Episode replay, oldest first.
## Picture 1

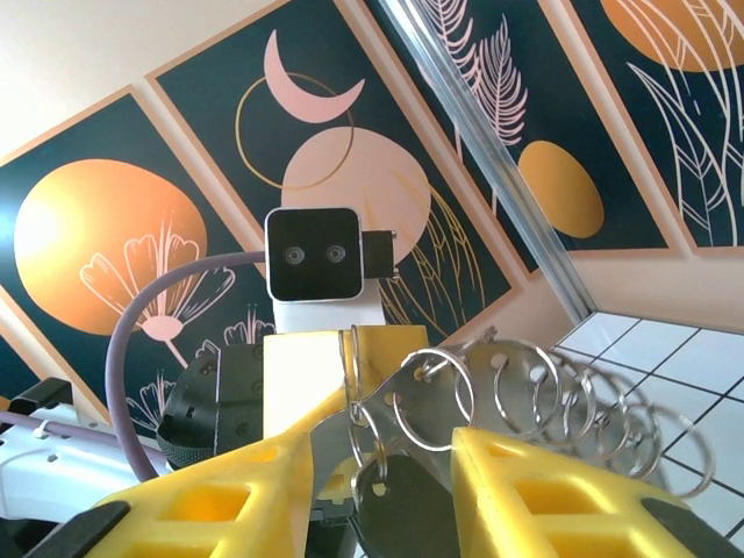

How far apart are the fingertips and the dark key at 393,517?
0.015 m.
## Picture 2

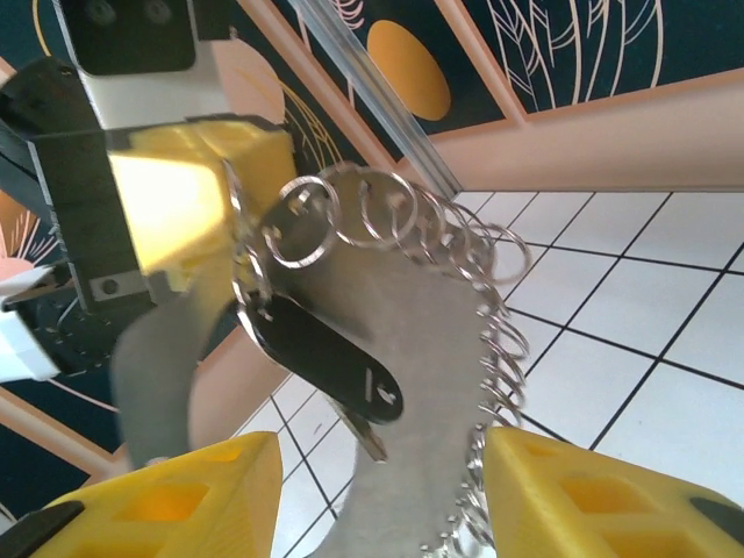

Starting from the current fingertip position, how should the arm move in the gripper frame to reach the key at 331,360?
Left 0.012 m, up 0.003 m and forward 0.028 m.
